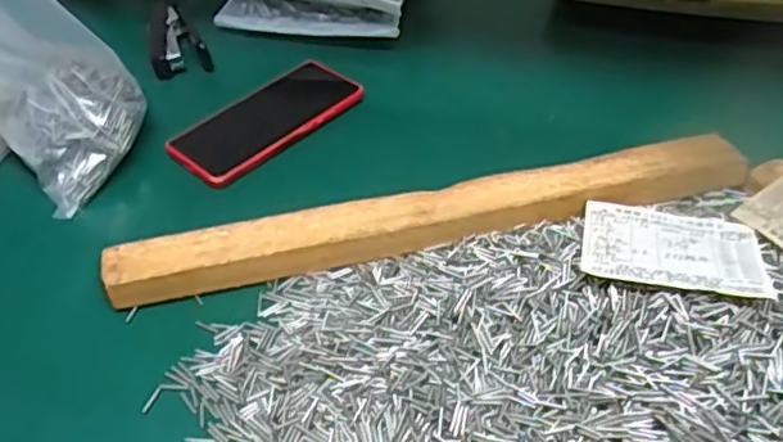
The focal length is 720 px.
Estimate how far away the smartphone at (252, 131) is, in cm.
62.8
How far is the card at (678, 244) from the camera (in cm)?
46.6
